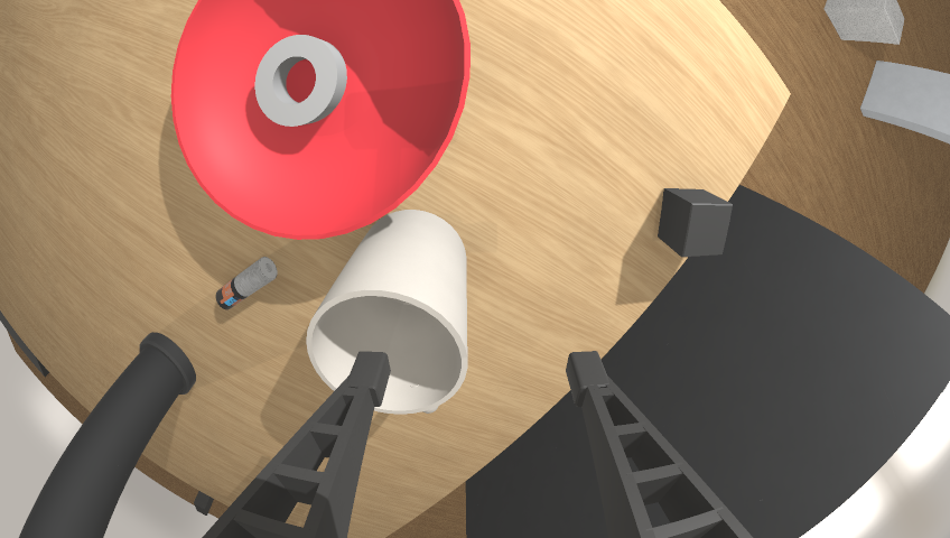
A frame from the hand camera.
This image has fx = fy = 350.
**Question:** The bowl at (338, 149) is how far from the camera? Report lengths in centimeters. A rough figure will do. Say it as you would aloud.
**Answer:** Twenty-two centimetres

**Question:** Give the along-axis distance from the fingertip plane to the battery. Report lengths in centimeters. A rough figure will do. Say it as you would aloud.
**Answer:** Thirteen centimetres

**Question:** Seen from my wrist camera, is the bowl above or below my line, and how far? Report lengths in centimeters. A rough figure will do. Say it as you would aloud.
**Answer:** Up by five centimetres

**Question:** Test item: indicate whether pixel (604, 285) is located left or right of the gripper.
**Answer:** Right

